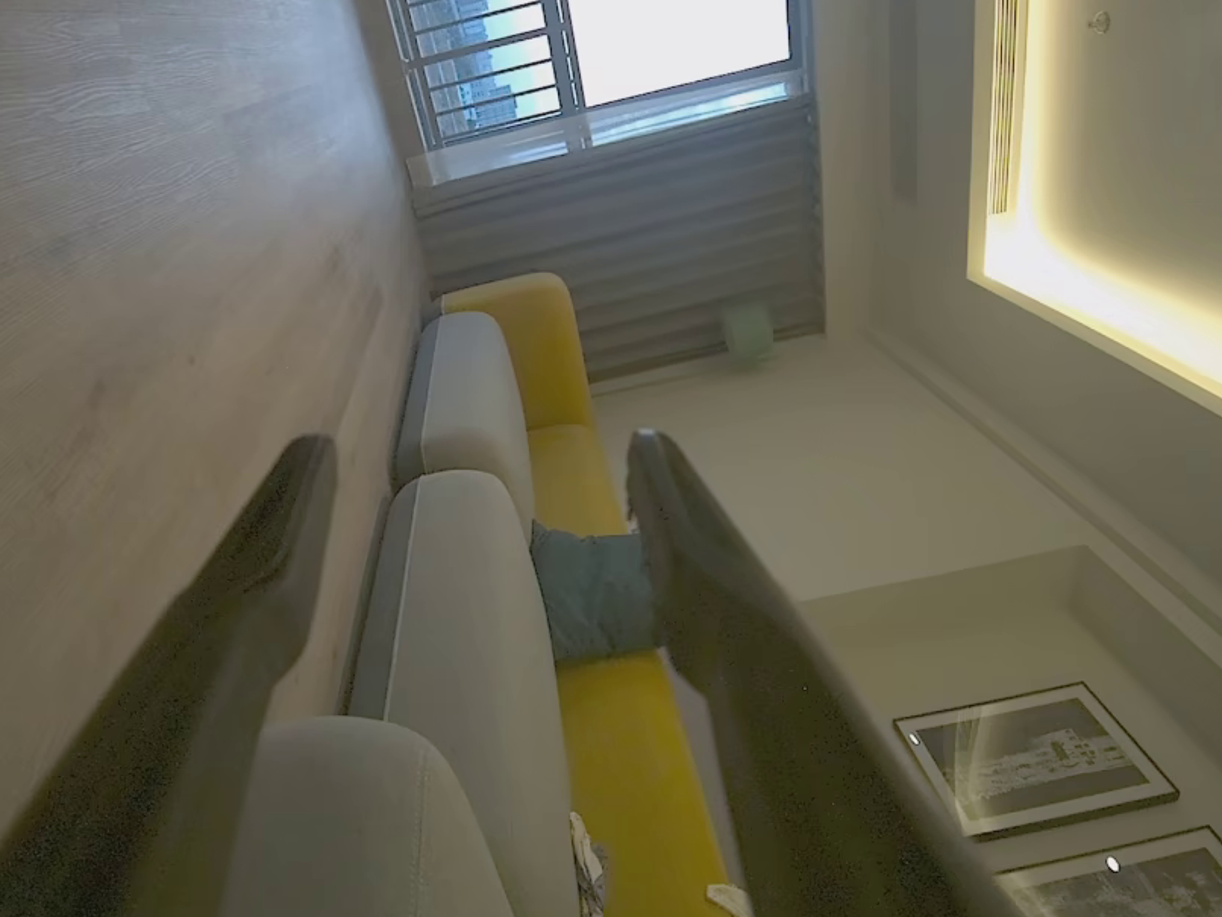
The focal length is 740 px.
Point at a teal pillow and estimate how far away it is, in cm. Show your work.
Location: (590, 567)
Edge pixels: (585, 537), (607, 656)
Size in pixels = √((607 - 585)² + (656 - 537)²) = 121 px
Actual size ≈ 35.8 cm
Distance = focal length × actual size / size in pixels = 740 × 35.8 / 121 = 218.9 cm
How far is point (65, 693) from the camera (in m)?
0.70
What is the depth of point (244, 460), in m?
1.20
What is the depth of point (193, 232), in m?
1.20
